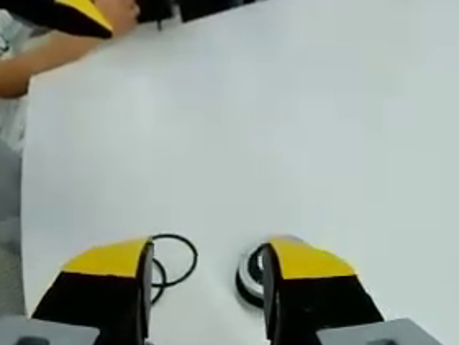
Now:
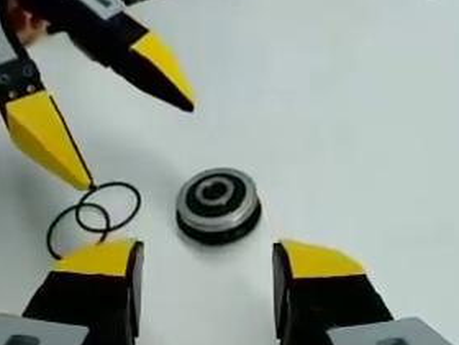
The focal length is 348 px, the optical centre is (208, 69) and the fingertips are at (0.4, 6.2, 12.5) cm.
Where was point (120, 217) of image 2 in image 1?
[177, 274]
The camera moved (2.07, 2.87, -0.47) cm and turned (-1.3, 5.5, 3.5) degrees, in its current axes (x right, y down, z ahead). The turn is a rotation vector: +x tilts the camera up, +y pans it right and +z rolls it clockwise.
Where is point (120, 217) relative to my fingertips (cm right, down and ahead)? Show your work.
Same point in image 1: (177, 274)
Lens distortion: too large to triangulate
Depth by eye ≈ 18.5 cm
Right of the camera ≈ -5.1 cm
Down from the camera ≈ 8.6 cm
Offset = (right, down, depth) - fingertips = (-5.1, 8.6, 18.5) - (0.4, 6.2, 12.5) = (-5.5, 2.4, 6.0) cm
Between the fingers? no
